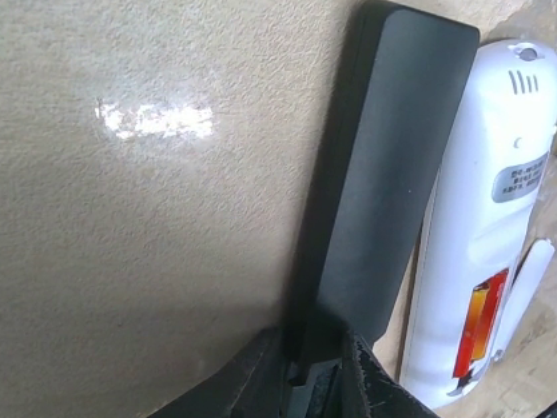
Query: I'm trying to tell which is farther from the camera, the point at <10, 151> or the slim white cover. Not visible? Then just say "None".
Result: slim white cover
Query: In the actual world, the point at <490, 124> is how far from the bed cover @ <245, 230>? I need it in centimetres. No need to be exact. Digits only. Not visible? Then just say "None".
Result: None
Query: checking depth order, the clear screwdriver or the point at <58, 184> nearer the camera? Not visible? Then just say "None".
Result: None
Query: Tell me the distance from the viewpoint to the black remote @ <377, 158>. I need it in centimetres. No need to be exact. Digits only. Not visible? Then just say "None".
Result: 12
